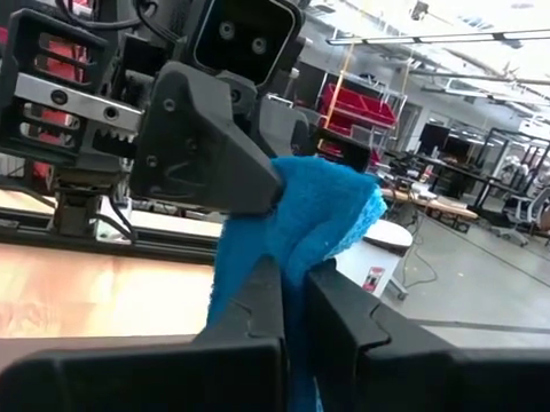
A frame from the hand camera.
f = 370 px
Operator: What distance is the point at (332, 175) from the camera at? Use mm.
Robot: 103 mm
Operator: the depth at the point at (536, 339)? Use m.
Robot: 2.801 m
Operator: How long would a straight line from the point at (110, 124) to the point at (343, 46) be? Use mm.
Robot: 5397 mm
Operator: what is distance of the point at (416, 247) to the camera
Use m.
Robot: 4.074 m
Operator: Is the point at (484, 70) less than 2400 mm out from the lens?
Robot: no
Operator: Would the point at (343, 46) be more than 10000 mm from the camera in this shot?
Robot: no
